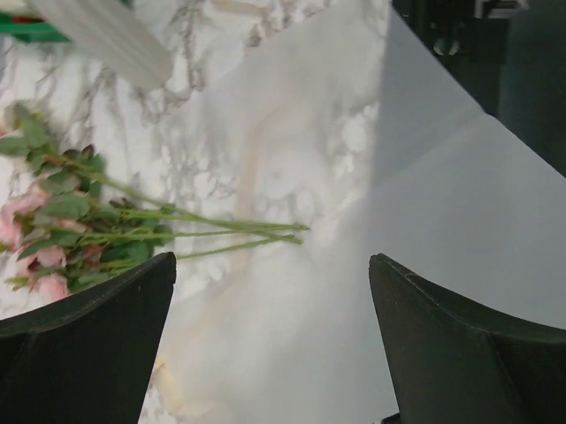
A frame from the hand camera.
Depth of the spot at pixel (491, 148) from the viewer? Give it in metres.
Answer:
0.470 meters
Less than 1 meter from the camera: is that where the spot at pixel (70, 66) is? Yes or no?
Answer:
yes
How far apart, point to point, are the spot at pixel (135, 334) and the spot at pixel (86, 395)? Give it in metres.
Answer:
0.027 meters
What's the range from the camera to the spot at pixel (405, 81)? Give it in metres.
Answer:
0.501 meters
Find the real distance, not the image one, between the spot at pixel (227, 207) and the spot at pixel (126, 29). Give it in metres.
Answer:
0.279 meters
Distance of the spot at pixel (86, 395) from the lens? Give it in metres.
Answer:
0.084 meters
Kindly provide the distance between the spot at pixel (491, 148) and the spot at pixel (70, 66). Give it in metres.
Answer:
0.709 meters
